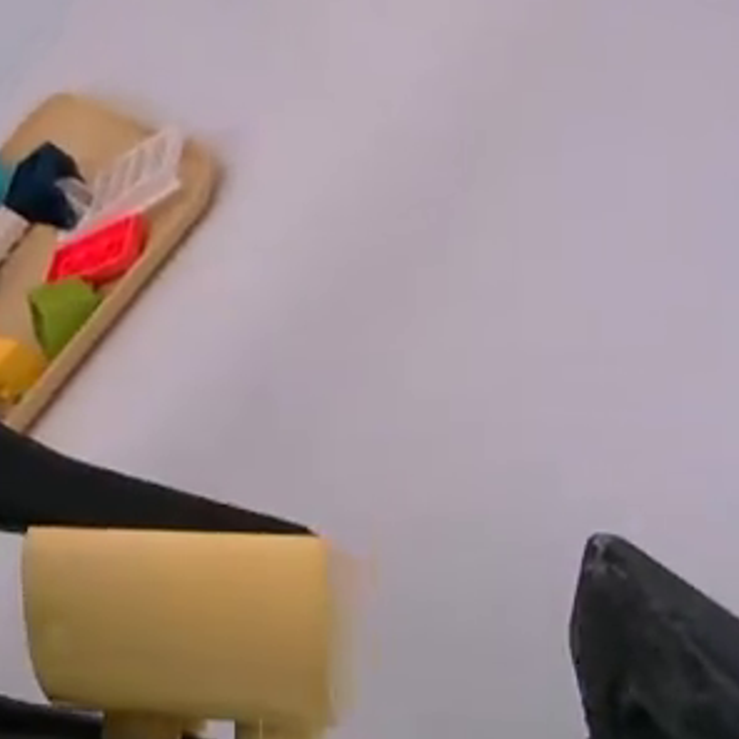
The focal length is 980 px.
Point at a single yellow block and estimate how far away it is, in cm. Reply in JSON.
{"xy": [181, 612], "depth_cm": 10.3}
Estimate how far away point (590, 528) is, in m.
0.28
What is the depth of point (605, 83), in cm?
38.1
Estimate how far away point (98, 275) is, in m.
0.52
